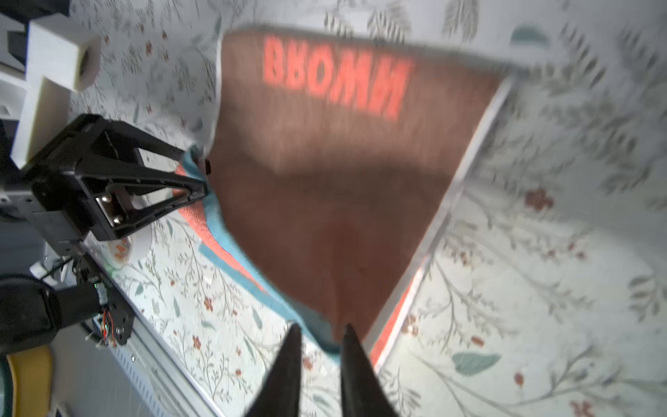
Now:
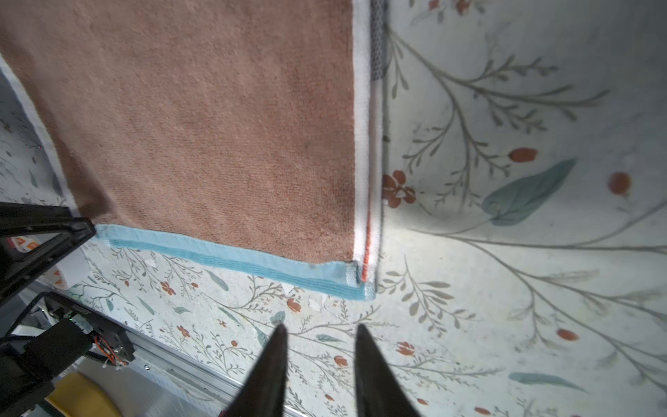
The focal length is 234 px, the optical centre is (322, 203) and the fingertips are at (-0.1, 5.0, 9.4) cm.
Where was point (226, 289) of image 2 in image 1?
[259, 328]
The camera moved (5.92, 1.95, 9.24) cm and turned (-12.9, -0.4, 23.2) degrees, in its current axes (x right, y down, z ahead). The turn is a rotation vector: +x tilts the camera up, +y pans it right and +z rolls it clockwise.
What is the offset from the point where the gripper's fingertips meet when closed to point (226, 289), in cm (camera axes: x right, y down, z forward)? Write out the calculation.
In image 1: (259, 328)
Lens distortion: small
With the camera's turn undone = (259, 328) rotated by (12.9, 0.4, -23.2) degrees = (306, 280)
Disparity in x = 306 - 226 = 80 px
Pixels from centre = 306 - 322 = -16 px
Depth = (focal length * move right - pixels from centre * move ahead) / disparity = (234 * 5.92 - (-16) * 9.24) / 80 = (1385.28 - (-147.84)) / 80 = 1533.12 / 80 = 19.2 cm
Right of the camera ~ -7.9 cm
Down from the camera ~ 6.6 cm
From the fingertips = (right, down, depth) - fingertips = (-7.9, 6.6, 19.2) - (-0.1, 5.0, 9.4) = (-7.8, 1.6, 9.8) cm
If I closed now, would that point be between the fingertips? no
